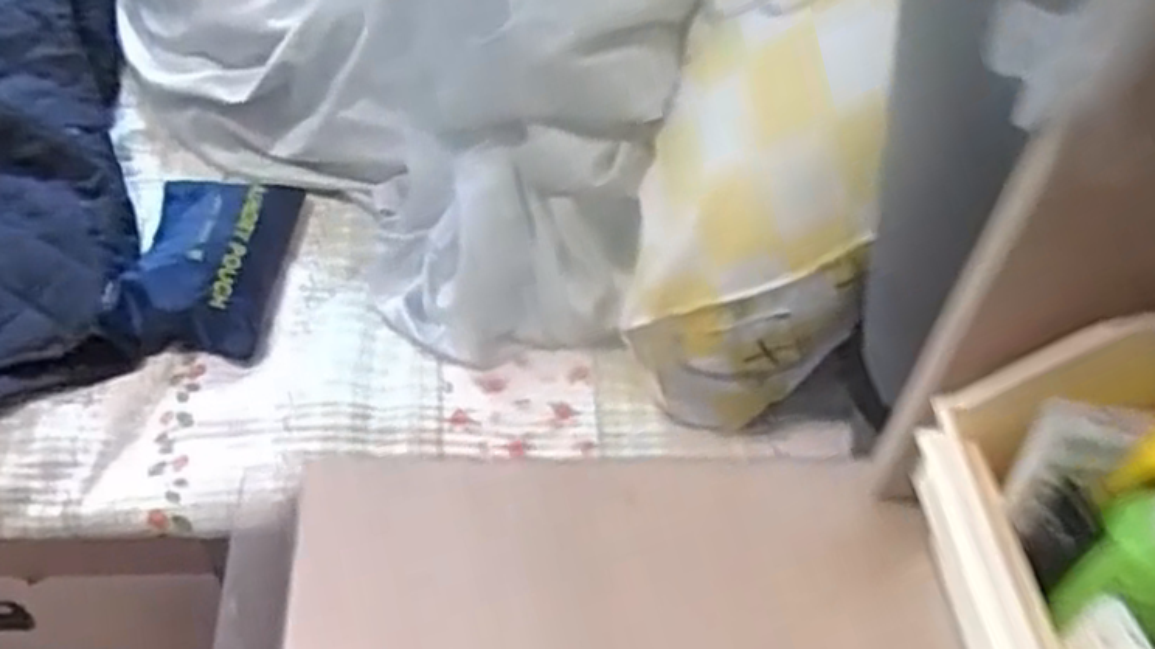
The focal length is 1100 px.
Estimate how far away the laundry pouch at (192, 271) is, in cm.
105.8
